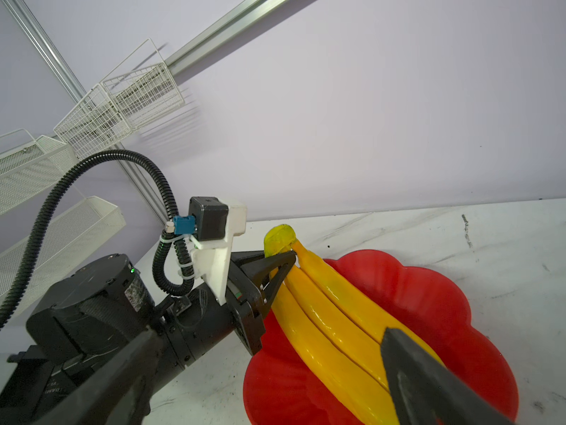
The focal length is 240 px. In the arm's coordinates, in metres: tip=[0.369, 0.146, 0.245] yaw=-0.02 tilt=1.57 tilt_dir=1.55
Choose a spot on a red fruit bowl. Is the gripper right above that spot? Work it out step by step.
Red fruit bowl: at (287, 397)
Going straight down, the gripper lands: below the image
Error right in the image ≈ -0.063 m
Error up in the image ≈ 0.087 m
Image right, in the arm's axes = (cos(yaw), sin(yaw)) = (cos(-0.02), sin(-0.02)) = (1.000, -0.020)
Image up, in the arm's axes = (-sin(yaw), cos(yaw)) = (0.020, 1.000)
Move = error right · image right + error up · image up = -0.063 · (1.000, -0.020) + 0.087 · (0.020, 1.000) = (-0.061, 0.088) m
Goal = tip + move = (0.369, 0.146) + (-0.061, 0.088) = (0.308, 0.234) m
Distance to move = √((-0.061)² + 0.088²) = 0.107 m
Lined up (within 0.02 m)? 0.107 ≥ 0.02, so no
